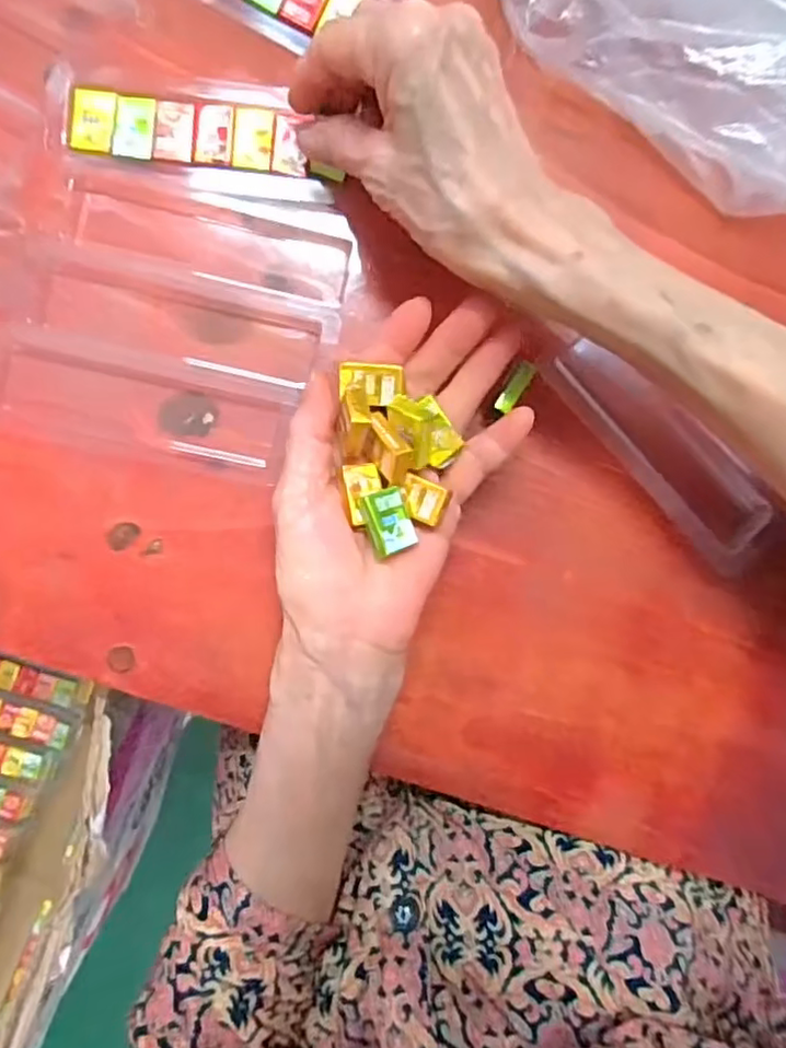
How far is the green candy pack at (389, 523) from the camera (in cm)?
26.0
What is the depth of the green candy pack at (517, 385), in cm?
29.5
